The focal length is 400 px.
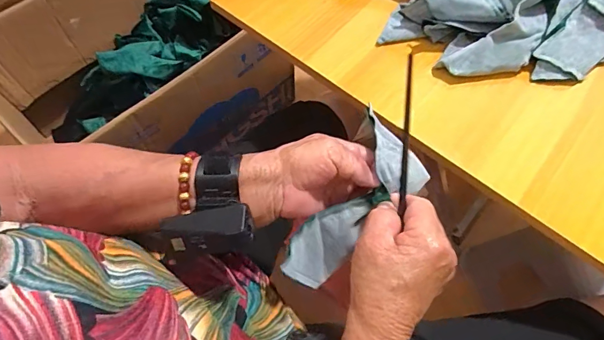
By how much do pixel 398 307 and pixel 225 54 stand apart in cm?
56.0

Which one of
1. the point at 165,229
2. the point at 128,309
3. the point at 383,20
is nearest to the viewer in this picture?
the point at 128,309

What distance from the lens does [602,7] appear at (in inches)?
17.24

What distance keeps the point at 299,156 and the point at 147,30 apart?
2.335 feet

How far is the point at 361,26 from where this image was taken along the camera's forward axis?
491 mm

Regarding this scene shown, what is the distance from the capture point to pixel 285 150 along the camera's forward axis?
1.094ft

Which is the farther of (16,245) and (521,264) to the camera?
(521,264)

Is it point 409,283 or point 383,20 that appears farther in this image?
point 383,20

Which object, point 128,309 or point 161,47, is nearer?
point 128,309

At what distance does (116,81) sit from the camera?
2.606ft

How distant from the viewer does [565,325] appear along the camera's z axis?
17.44 inches

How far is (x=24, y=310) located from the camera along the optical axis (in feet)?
0.66

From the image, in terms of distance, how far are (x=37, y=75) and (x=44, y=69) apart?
16mm

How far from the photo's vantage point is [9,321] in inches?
7.60

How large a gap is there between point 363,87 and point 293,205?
0.19 meters

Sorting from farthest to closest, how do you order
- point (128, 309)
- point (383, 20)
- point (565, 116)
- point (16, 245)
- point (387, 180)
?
point (383, 20) → point (565, 116) → point (387, 180) → point (128, 309) → point (16, 245)

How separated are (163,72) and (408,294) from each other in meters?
0.67

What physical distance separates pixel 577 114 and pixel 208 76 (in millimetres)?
553

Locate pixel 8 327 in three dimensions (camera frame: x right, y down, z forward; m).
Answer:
(-0.141, 0.076, 0.191)

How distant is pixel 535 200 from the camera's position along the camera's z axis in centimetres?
38.9

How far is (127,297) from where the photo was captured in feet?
0.86

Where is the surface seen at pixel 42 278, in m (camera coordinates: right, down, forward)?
(-0.145, 0.060, 0.220)

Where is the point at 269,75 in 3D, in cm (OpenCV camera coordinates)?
(-7.0, -20.0, 83.5)
